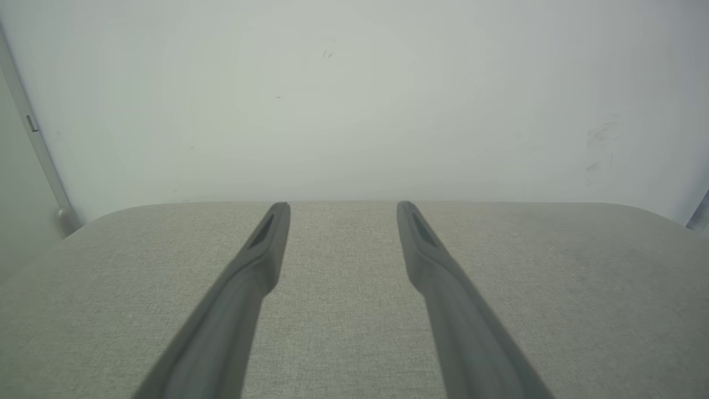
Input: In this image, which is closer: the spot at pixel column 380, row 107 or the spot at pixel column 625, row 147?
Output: the spot at pixel column 380, row 107
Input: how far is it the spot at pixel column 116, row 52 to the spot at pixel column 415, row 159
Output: 68.6 cm
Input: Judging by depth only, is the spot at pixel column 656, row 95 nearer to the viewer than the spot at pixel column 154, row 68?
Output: no
